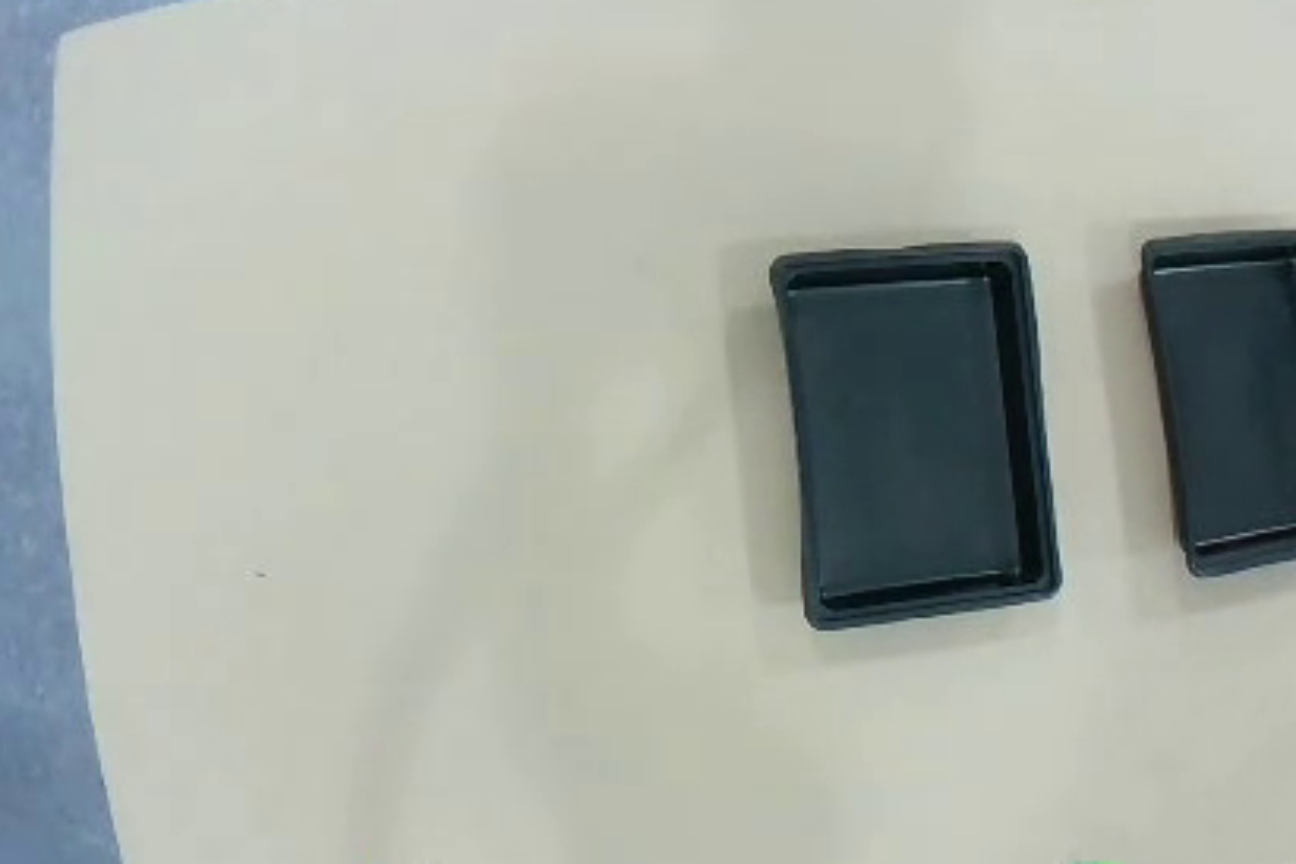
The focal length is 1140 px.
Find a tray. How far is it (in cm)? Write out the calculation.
Location: (909, 342)
Edges: (899, 249), (934, 613)
Apparent size = √((934 - 899)² + (613 - 249)²) = 366 px
True size ≈ 18.9 cm
Distance from the camera = focal length × true size / apparent size = 1140 × 18.9 / 366 = 58.9 cm
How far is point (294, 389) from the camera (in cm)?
55.6
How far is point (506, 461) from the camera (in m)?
0.574
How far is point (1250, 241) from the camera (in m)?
0.598
